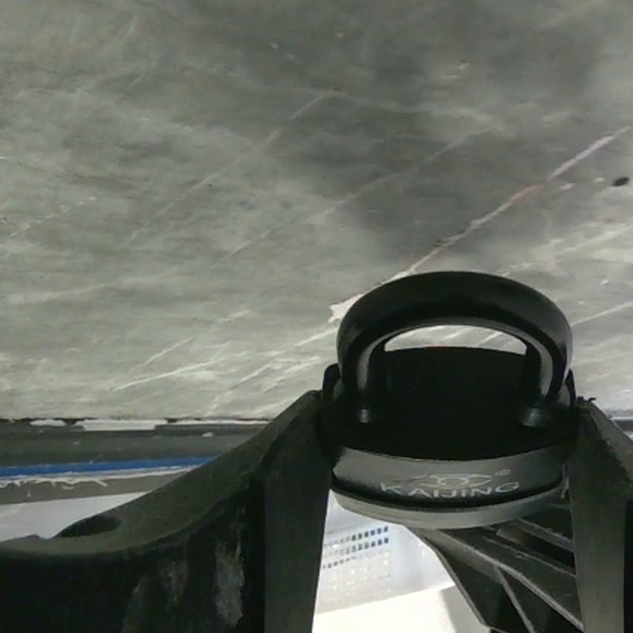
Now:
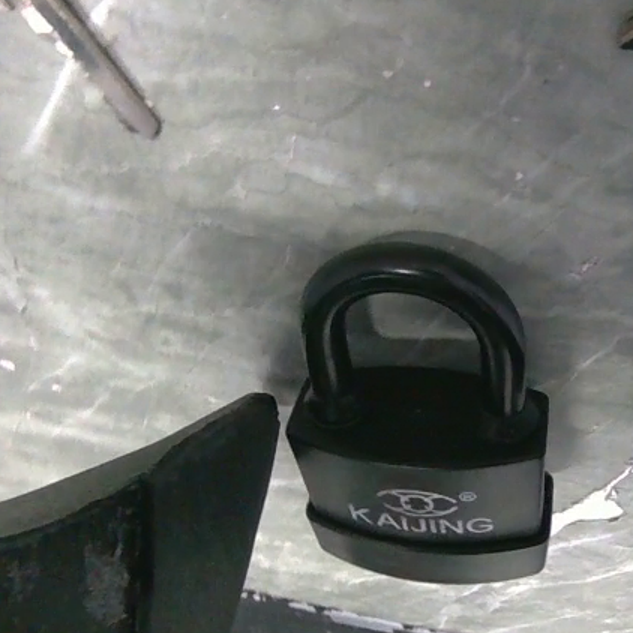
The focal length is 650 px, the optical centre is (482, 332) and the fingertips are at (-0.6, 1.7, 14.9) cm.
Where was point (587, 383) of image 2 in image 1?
[426, 175]
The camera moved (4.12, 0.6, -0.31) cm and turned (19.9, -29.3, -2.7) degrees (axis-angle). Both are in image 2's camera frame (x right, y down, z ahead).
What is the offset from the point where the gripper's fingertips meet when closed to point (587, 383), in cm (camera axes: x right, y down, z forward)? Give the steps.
In image 1: (426, 175)
Lens distortion: small
With the camera's turn undone = (426, 175) rotated by (-19.9, 29.3, 2.7) degrees = (780, 411)
Disparity in x = 780 - 587 = 193 px
Pixels from centre = 780 - 482 = 298 px
Depth = (focal length * move right - pixels from centre * move ahead) / disparity = (650 * 4.12 - 298 * (-0.31)) / 193 = (2678 - (-92.38)) / 193 = 2770.38 / 193 = 14.4 cm
Right of the camera = (x - centre x) * depth / focal length = (587 - 482) * 14.4 / 650 = 2.3 cm
Down from the camera = (y - centre y) * depth / focal length = (383 - 332) * 14.4 / 650 = 1.1 cm
Offset = (right, down, depth) - fingertips = (2.3, 1.1, 14.4) - (-0.6, 1.7, 14.9) = (2.9, -0.6, -0.5) cm
Between the fingers? maybe
